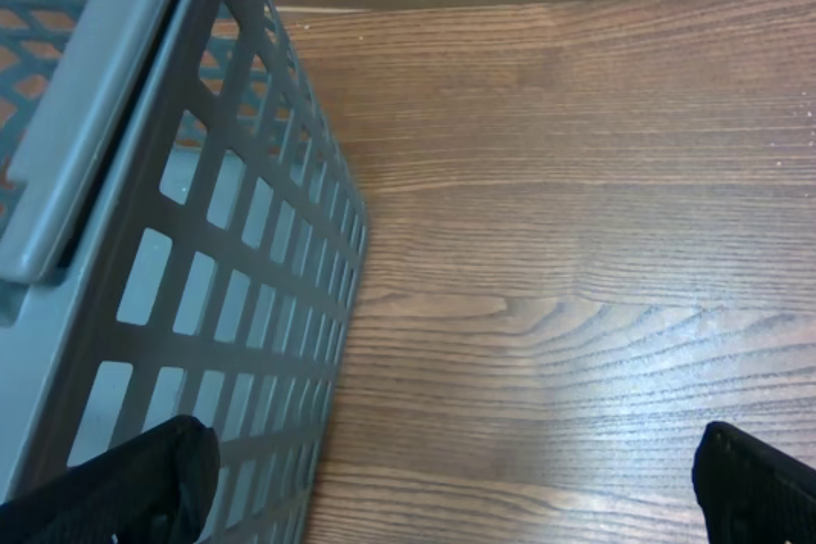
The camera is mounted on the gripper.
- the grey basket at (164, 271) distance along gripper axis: 5.2 cm
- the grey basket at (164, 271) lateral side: Left
